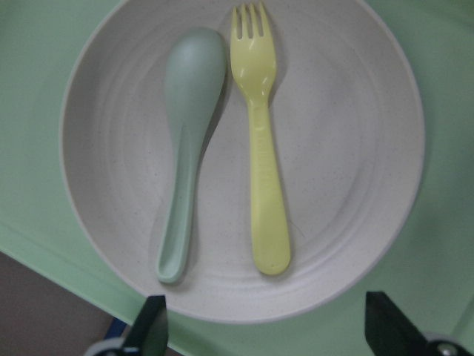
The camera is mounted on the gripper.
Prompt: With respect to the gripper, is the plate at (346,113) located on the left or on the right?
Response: right

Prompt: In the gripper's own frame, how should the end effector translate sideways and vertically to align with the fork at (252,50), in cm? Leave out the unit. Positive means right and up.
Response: -0.4, 12.7

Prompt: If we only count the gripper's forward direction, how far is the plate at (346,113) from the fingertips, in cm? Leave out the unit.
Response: 5.6

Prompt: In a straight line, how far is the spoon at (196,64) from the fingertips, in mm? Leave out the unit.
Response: 132

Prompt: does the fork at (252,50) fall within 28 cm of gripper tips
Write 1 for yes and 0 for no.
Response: 1

